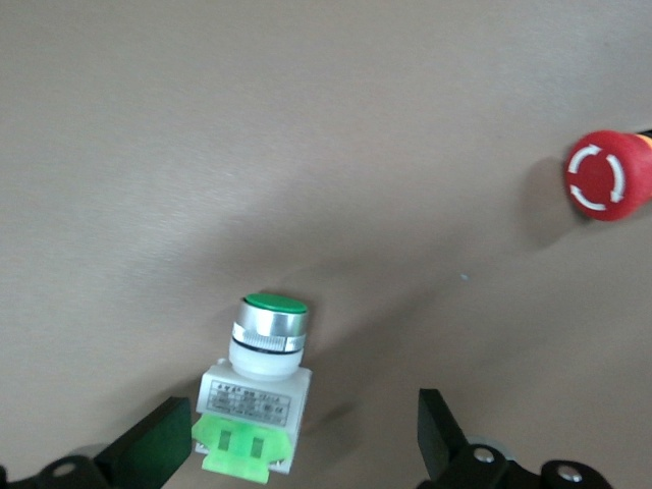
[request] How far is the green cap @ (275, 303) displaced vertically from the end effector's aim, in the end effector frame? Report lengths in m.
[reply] 0.042 up
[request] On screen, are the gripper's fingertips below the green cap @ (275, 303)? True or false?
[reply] true
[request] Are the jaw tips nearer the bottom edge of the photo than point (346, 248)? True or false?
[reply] true
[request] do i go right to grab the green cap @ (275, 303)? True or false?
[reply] false
